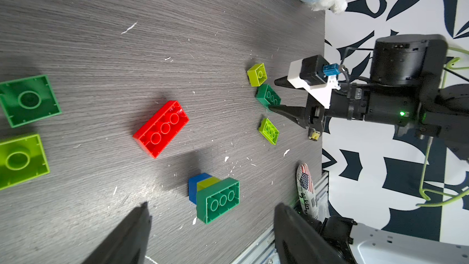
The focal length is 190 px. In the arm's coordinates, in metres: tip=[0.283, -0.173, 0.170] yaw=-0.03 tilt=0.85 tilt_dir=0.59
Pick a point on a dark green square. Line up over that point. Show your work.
Dark green square: pixel (27, 100)
Going straight down, the gripper lands at: (114, 158)
Offset right in the image ≈ -0.069 m
Offset up in the image ≈ 0.059 m
Image right, in the arm's axes = (cos(yaw), sin(yaw)) = (cos(-0.03), sin(-0.03)) = (1.000, -0.030)
Image up, in the arm's axes = (-sin(yaw), cos(yaw)) = (0.030, 1.000)
Move = offset right × image right + offset up × image up = -0.069 × (1.000, -0.030) + 0.059 × (0.030, 1.000) = (-0.067, 0.061) m
Goal = tip + move = (0.283, -0.173) + (-0.067, 0.061) = (0.216, -0.112) m
Distance to move = √((-0.067)² + 0.061²) = 0.091 m
Already lined up (within 0.02 m)? 0.091 ≥ 0.02, so no
